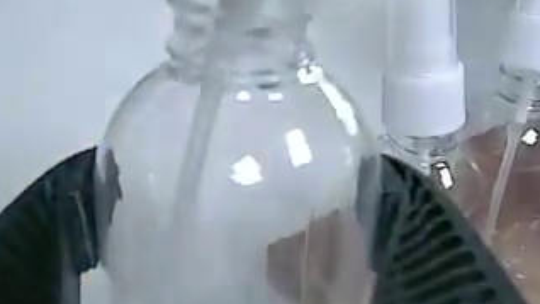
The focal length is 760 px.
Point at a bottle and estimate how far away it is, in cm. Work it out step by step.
Location: (241, 284)
Opposite edges: (99, 212), (376, 212)
Size in the image = 376 − 99 = 277 px
True size ≈ 4.4 cm
Depth = focal length × true size ÷ size in the image = 760 × 4.4 ÷ 277 = 12.1 cm
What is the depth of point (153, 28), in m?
0.524
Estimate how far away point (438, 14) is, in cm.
21.8
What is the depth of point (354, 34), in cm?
52.7
